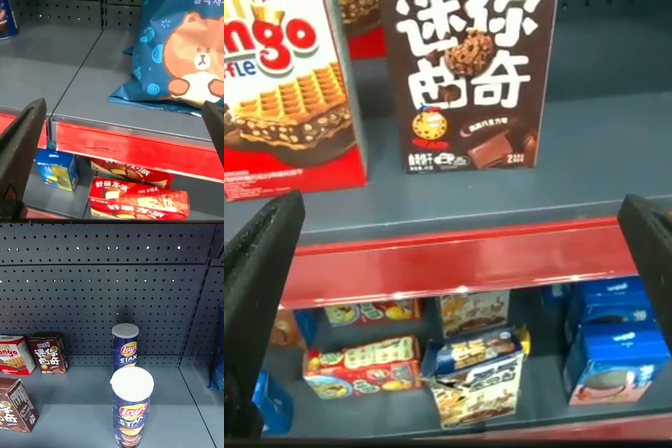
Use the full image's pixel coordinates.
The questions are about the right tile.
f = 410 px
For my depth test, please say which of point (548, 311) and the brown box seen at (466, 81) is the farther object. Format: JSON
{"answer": "point (548, 311)"}

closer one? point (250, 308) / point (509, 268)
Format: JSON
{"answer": "point (250, 308)"}

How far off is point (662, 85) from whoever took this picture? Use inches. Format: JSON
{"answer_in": 13.9}

